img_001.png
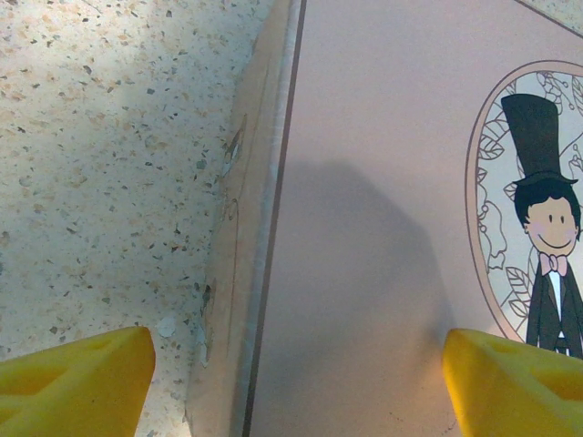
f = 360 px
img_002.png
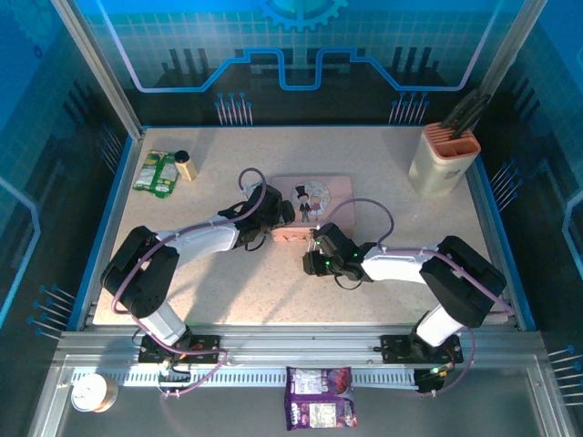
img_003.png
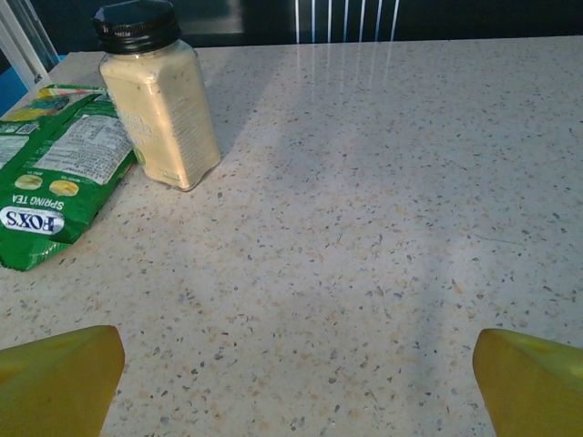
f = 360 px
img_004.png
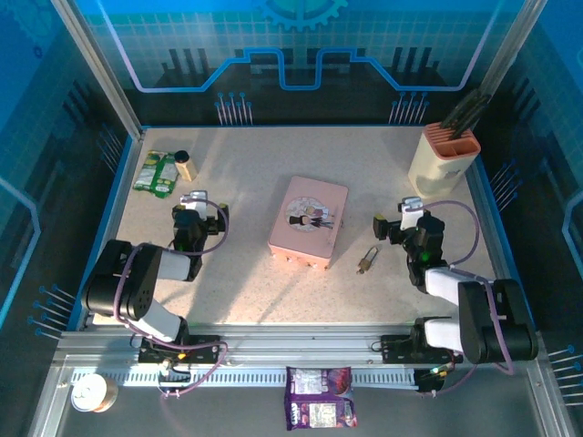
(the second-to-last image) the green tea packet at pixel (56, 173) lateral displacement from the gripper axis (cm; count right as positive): -15.8
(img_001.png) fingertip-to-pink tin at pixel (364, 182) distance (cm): 4.7
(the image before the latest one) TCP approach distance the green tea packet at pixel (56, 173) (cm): 14.8
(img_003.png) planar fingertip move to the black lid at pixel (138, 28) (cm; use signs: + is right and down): -8.0, -7.7
